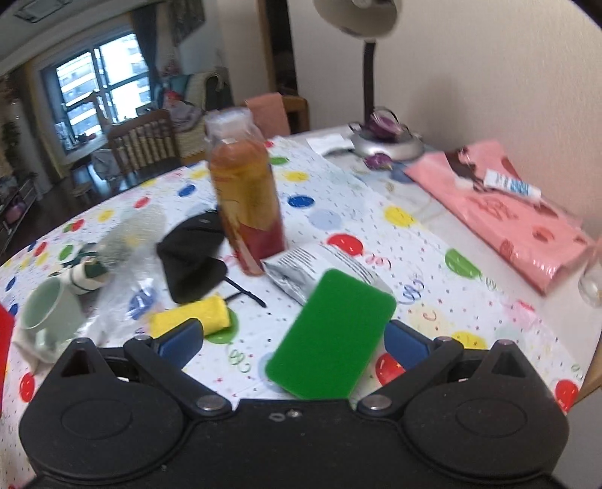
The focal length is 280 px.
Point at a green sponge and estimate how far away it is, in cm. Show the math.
Pixel: (324, 352)
Edge pixels: (296, 318), (369, 360)
Apparent size = sqrt((369 - 296)^2 + (360 - 318)^2) = 84 px
True size: about 6.5 cm
Distance from the camera = focal length * true size / apparent size = 280 * 6.5 / 84 = 21.7 cm
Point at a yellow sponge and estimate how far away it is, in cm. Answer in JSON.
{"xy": [210, 311], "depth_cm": 27.2}
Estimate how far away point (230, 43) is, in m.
1.525
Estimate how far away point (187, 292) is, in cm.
30.8
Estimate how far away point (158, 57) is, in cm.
319.5
